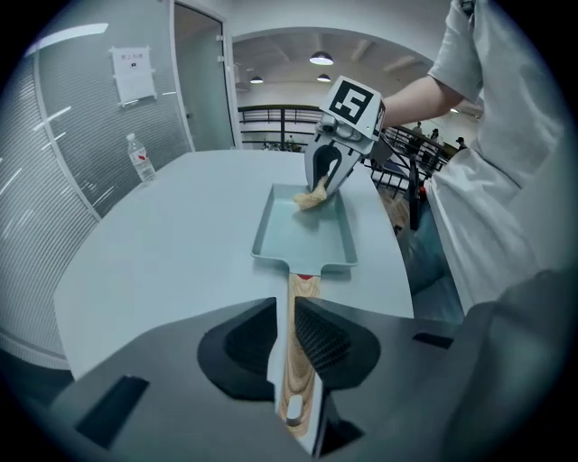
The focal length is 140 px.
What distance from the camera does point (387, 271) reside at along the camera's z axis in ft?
0.648

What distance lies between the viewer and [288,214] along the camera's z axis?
0.930 feet

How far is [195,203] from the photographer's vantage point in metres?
0.315

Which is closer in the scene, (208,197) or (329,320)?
(329,320)

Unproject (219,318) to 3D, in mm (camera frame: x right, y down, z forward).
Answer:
(-41, 55, 72)

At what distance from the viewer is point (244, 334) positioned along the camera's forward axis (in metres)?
0.070

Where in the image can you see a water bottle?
[141, 160]

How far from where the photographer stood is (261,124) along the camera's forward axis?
6.271 ft

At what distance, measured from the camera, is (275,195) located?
0.316 metres

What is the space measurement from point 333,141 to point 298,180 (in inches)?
6.97

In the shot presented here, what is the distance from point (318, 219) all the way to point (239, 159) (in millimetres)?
429

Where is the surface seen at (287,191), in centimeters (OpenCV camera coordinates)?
(0.4, -9.2, 31.3)

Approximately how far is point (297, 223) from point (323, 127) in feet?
0.582

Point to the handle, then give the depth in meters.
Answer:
(299, 287), 0.153 meters

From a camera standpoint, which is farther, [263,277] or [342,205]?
[342,205]

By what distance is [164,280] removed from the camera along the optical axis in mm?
181

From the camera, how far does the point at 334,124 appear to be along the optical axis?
6.71 inches

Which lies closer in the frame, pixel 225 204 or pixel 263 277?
pixel 263 277

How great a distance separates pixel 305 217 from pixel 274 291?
0.160m
